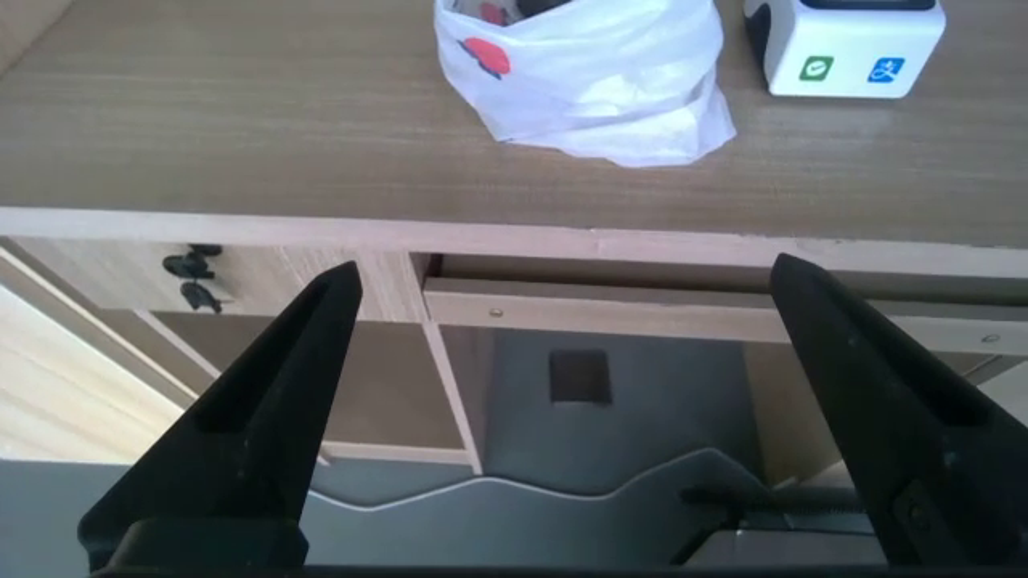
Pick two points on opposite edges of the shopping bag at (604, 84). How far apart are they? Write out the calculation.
True span ≈ 14.1 cm
Opposite edges: (450, 84), (717, 84)
Apparent span = 717 - 450 = 267 px
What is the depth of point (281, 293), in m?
0.383
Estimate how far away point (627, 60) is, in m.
0.244
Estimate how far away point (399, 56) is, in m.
0.363
